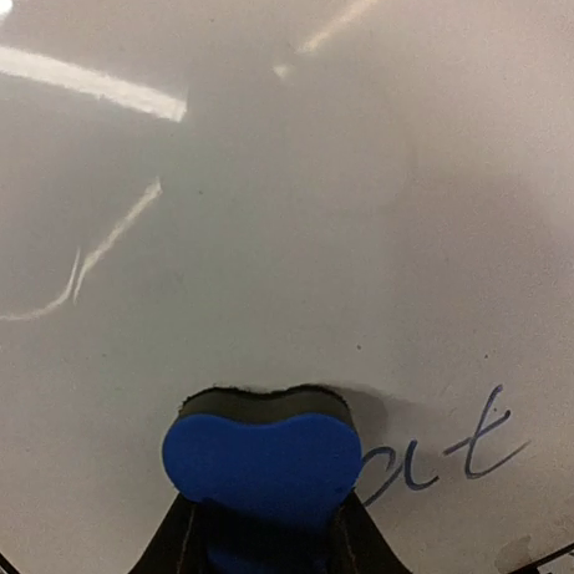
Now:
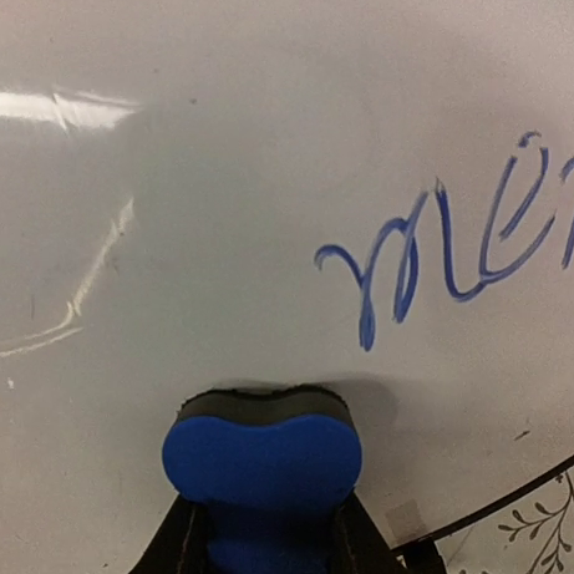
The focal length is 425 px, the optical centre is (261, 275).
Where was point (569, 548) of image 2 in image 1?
out of view
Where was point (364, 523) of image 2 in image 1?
on the gripper
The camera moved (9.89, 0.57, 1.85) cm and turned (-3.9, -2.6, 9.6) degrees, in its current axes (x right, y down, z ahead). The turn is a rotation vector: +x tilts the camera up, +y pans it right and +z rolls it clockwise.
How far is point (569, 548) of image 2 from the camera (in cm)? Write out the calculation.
Match in image 1: out of view, so can't triangulate
Depth by eye ~ 12.4 cm
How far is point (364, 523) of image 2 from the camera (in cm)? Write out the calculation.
Match in image 1: it moves with the camera, so can't triangulate
Depth by eye ~ 7.6 cm
